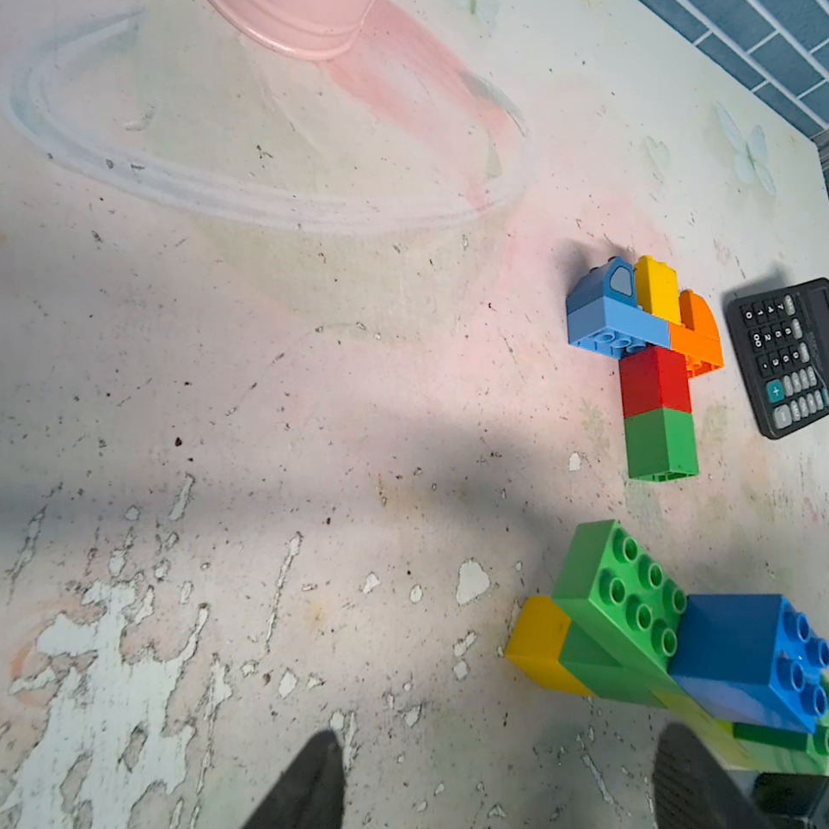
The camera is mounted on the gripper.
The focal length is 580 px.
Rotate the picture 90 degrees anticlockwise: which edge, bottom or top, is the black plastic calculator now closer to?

top

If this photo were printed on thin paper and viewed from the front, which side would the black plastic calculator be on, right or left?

right

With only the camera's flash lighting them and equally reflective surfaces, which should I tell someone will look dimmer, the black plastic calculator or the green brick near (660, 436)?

the black plastic calculator

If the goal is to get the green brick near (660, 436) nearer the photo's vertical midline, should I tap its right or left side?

right

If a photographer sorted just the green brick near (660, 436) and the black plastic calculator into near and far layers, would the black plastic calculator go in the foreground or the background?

the background

